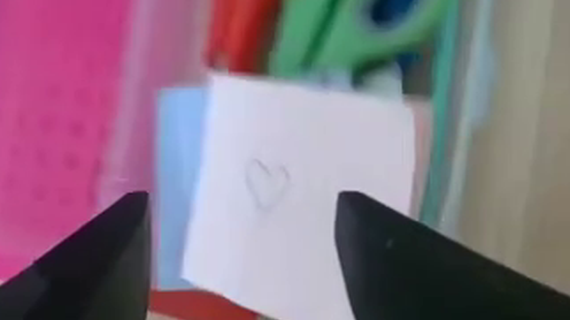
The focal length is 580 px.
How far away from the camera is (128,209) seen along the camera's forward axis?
0.314 feet

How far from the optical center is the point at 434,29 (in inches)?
7.06

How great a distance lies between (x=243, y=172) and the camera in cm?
19.4

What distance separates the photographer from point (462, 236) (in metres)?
0.204

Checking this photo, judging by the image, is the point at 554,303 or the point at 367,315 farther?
the point at 367,315

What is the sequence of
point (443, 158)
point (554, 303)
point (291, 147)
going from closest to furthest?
point (554, 303), point (291, 147), point (443, 158)

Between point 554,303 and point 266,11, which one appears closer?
point 554,303

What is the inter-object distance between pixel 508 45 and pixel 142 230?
15.4cm

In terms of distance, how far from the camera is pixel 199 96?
8.34 inches

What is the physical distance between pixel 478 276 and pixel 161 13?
7.64 inches

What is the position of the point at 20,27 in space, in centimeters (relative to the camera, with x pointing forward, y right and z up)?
(28.5, -14.1, 7.1)

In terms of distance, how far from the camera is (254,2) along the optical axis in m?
0.202

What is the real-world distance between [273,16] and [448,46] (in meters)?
0.060

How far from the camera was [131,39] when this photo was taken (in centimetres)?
23.0

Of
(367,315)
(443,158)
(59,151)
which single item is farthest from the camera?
(59,151)

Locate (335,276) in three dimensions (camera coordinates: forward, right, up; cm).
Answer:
(18.0, 1.4, -3.5)

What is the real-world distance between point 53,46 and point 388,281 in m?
0.243

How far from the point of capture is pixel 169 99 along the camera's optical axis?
219 millimetres

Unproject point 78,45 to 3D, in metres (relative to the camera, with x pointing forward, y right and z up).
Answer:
(0.273, -0.103, 0.058)

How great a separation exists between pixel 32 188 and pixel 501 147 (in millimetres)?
214

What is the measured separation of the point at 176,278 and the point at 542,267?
0.121 m

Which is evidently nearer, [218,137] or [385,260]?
[385,260]

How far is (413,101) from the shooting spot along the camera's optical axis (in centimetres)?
16.8
